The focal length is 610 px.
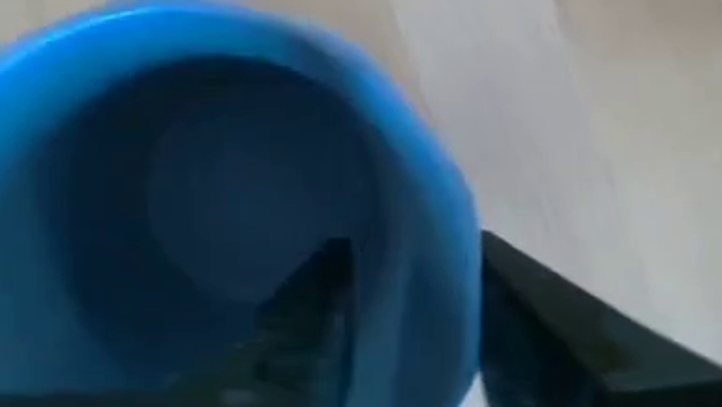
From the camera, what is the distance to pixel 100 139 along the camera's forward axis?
0.441 feet

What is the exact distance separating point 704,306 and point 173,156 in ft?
0.55

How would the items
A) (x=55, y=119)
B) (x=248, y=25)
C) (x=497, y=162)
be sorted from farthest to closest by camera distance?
(x=497, y=162) → (x=55, y=119) → (x=248, y=25)

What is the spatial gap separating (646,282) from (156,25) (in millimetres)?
168

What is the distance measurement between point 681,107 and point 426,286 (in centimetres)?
13.1

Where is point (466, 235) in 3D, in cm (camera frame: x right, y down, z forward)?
(1.5, 0.4, 8.7)

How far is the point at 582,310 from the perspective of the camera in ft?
0.26

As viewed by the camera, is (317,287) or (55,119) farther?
(55,119)

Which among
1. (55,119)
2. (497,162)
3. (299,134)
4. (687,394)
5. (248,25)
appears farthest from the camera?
(497,162)

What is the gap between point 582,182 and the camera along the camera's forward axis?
0.19m

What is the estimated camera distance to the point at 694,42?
0.18 meters

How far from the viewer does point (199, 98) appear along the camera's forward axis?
160 millimetres

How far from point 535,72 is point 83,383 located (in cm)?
14.3

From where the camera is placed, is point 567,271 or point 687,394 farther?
point 567,271

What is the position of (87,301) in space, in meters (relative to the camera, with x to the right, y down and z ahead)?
(-0.059, 0.021, 0.130)

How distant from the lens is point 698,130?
0.19 m

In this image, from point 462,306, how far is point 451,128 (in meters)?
0.10

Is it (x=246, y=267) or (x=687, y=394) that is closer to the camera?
(x=687, y=394)

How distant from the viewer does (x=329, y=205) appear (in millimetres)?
169

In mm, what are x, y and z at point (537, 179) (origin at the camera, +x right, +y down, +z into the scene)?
(53, -8, 186)

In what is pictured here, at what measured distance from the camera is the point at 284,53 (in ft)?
0.27

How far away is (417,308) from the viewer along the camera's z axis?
3.88 inches

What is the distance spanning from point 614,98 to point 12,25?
0.588 ft
